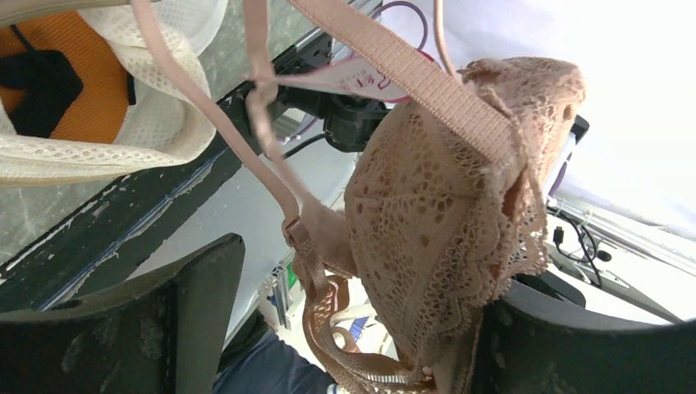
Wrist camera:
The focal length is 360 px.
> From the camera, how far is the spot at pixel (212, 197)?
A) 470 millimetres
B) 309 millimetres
A
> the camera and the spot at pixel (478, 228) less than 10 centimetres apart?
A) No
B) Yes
B
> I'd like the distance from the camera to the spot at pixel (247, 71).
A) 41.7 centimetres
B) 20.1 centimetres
A
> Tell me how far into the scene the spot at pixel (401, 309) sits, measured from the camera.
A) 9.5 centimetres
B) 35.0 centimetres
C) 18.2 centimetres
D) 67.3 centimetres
A
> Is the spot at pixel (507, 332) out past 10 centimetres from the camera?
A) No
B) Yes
A
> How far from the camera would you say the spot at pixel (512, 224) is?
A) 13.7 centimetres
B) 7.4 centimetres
B
